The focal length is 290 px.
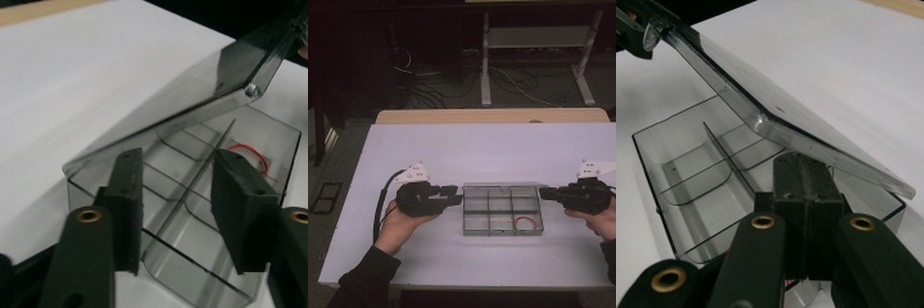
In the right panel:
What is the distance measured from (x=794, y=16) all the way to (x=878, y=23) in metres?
0.137

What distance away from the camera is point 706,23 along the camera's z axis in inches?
20.70

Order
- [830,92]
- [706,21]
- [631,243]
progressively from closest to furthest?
[631,243], [830,92], [706,21]

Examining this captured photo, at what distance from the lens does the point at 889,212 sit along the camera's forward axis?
0.167 m

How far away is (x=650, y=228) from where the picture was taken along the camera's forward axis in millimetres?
232

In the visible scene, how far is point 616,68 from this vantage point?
1.506 feet

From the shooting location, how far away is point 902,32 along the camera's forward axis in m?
0.382

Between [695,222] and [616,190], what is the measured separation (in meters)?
0.095

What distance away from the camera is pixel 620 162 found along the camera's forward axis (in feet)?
0.967

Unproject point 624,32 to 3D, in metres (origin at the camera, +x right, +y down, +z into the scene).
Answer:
(-0.111, -0.093, 0.218)

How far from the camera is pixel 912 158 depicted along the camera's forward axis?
0.777ft

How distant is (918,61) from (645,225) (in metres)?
0.330

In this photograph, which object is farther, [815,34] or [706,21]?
[706,21]

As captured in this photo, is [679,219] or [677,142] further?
[677,142]

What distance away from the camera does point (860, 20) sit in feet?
1.396

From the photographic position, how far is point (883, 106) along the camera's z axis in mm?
285

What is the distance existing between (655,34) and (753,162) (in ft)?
0.437

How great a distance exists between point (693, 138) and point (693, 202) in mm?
69

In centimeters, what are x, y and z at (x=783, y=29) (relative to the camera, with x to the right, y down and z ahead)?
(2.2, -19.3, 44.8)

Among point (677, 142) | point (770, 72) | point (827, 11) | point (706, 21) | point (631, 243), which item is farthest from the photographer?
point (706, 21)

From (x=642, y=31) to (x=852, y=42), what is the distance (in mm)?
272

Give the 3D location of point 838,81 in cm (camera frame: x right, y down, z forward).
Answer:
(7.7, -8.2, 32.6)

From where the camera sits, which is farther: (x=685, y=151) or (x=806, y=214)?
(x=685, y=151)
